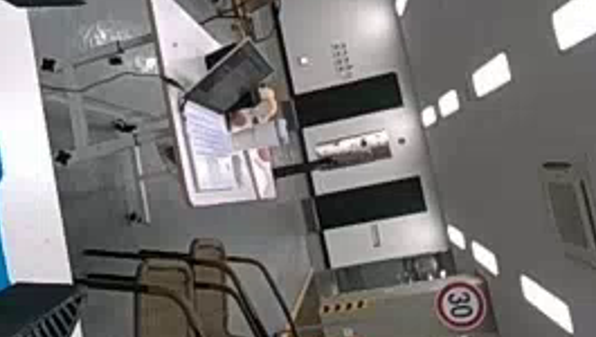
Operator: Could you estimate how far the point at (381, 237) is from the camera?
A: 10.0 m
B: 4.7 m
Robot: A: 10.0 m
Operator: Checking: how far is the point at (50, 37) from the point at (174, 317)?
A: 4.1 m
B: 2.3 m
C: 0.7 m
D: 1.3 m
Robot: D: 1.3 m
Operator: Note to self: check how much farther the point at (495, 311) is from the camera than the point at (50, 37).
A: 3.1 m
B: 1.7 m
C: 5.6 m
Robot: C: 5.6 m
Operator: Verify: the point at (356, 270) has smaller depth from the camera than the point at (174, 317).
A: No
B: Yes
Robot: A: No
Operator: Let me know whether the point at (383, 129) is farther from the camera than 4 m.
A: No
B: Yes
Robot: B: Yes
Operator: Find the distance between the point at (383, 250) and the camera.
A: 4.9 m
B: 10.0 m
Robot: B: 10.0 m
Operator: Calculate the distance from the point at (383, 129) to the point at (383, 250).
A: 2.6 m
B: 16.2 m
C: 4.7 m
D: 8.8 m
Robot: A: 2.6 m
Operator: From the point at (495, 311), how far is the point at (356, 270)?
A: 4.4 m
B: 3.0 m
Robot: B: 3.0 m
